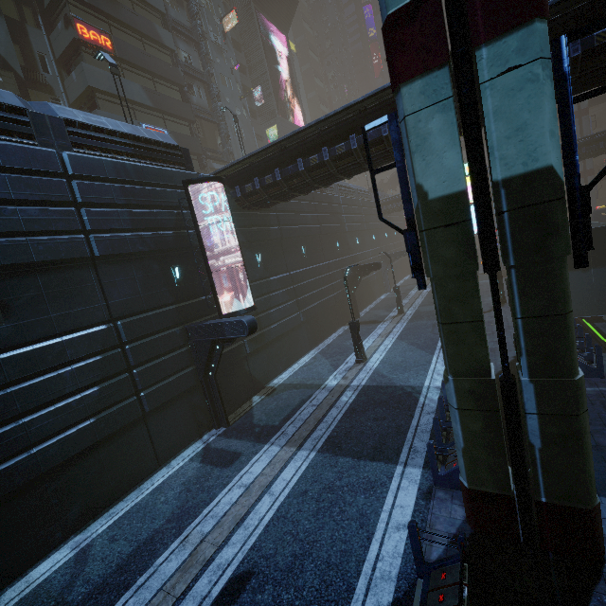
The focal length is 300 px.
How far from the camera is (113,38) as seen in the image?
878 inches

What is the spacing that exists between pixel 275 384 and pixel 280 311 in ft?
15.1

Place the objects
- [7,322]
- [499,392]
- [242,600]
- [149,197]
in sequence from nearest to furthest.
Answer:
[242,600] < [7,322] < [499,392] < [149,197]

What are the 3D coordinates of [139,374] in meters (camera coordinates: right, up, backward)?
(-6.14, -2.69, -11.39)

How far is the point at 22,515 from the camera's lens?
8406 mm

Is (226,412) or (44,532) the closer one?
(44,532)

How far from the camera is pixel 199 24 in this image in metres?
31.4

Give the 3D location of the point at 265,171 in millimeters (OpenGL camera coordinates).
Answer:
(-1903, 6671, -15414)

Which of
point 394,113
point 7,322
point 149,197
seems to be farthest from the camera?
point 149,197

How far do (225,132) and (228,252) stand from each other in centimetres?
2299

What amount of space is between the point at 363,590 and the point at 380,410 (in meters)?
6.69

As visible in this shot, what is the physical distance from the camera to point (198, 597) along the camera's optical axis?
21.6 ft

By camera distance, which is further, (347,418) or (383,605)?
(347,418)

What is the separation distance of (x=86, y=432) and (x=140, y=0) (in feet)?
110

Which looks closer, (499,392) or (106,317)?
(106,317)

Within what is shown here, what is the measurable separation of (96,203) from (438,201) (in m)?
11.4

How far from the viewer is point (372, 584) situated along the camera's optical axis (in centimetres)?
606

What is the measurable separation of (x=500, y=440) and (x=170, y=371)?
1139 cm

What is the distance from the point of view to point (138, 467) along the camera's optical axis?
11.2 metres

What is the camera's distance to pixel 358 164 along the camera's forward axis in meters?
13.7

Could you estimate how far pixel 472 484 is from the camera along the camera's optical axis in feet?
20.6

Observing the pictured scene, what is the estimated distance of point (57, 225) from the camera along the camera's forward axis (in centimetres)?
976

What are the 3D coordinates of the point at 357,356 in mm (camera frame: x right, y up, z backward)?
(3167, -3112, -17625)
